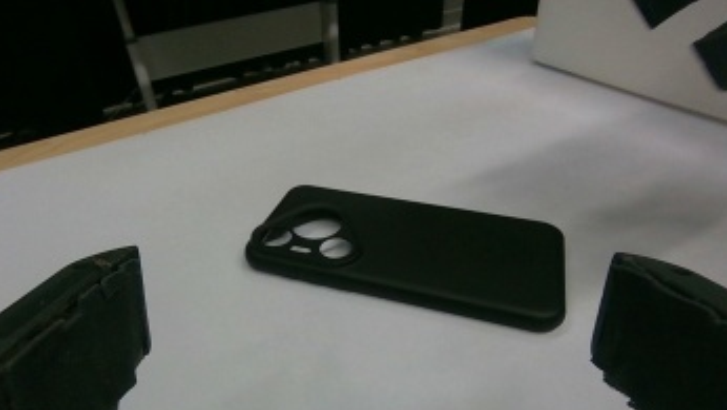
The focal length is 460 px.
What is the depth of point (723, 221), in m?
0.261
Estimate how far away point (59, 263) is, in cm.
26.5
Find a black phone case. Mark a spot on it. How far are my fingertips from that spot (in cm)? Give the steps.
Where the fingertips would meet: pixel (366, 281), depth ~ 11.4 cm
Black phone case: pixel (450, 259), depth ~ 23.6 cm
Ahead = object depth - fingertip depth = 23.6 - 11.4 = 12.2 cm
Right of the fingertips ~ 5.4 cm
Down from the fingertips ~ -0.3 cm
Straight-line distance = sqrt(ahead**2 + right**2 + down**2) = sqrt(12.2**2 + 5.4**2 + (-0.3)**2) = 13.3 cm
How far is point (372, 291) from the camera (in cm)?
23.0
